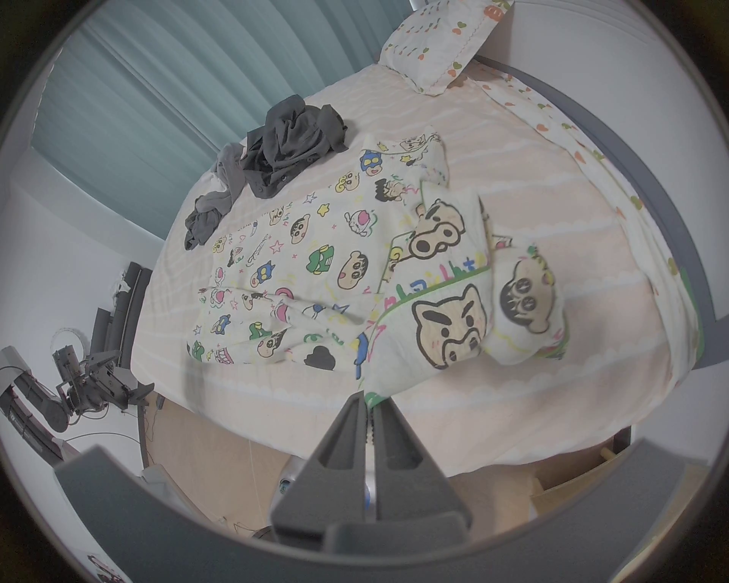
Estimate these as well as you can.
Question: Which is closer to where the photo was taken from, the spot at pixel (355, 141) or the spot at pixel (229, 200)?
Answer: The spot at pixel (355, 141).

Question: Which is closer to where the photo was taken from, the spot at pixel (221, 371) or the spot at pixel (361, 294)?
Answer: The spot at pixel (361, 294).

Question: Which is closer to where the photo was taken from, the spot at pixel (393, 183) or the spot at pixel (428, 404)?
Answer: The spot at pixel (428, 404).

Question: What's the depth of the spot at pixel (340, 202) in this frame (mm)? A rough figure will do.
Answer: 285mm.

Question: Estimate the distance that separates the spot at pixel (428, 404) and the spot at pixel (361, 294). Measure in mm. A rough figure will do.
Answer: 130mm.

